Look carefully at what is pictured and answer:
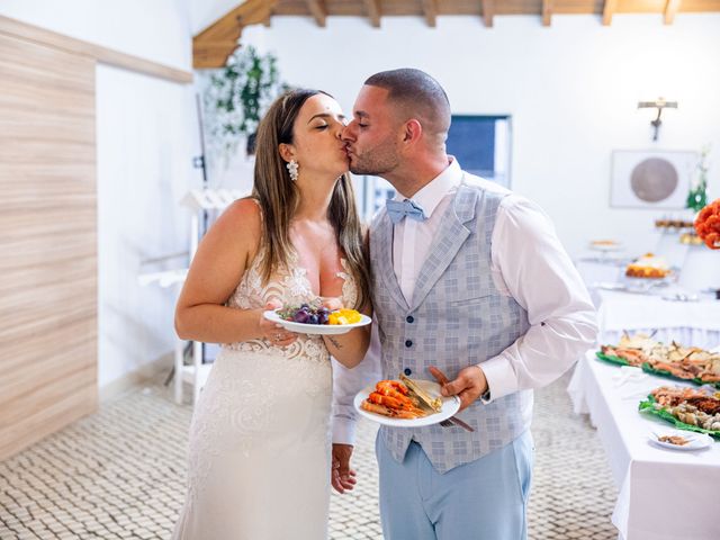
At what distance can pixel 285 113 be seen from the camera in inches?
88.5

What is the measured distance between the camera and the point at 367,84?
209cm

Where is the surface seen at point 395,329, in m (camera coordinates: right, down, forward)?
(0.09, 0.14, 2.08)

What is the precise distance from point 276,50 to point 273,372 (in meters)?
7.34

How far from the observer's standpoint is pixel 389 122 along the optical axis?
203 cm

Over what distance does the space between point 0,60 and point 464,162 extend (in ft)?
17.7

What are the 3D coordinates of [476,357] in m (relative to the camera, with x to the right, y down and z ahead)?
(0.27, 0.20, 1.99)

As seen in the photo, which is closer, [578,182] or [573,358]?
[573,358]

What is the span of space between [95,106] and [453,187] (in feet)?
13.7

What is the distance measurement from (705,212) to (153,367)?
5181 millimetres

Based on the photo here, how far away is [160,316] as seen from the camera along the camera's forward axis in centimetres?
711

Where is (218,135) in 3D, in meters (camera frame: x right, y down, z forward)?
(-1.33, -1.27, 8.01)

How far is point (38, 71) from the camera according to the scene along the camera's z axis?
16.2 feet

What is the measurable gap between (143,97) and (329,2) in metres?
2.90

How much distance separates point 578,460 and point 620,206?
4.44 metres

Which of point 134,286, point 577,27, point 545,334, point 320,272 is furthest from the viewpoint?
point 577,27

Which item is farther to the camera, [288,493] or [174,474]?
[174,474]

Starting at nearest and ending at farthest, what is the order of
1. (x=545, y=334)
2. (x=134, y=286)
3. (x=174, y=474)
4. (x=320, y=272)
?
(x=545, y=334)
(x=320, y=272)
(x=174, y=474)
(x=134, y=286)

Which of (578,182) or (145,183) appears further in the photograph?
(578,182)

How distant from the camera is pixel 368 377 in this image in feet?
7.60

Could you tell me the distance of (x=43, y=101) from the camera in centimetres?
499

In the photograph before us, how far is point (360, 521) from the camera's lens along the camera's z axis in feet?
13.0

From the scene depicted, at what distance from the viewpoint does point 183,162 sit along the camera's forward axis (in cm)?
746
